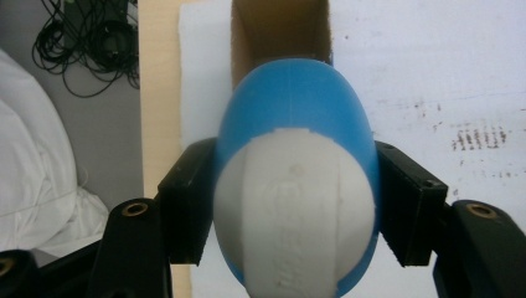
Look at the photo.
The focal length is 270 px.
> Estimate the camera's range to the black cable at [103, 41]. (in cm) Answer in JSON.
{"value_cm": 119.9}
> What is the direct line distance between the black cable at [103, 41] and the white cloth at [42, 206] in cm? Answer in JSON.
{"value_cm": 76.5}
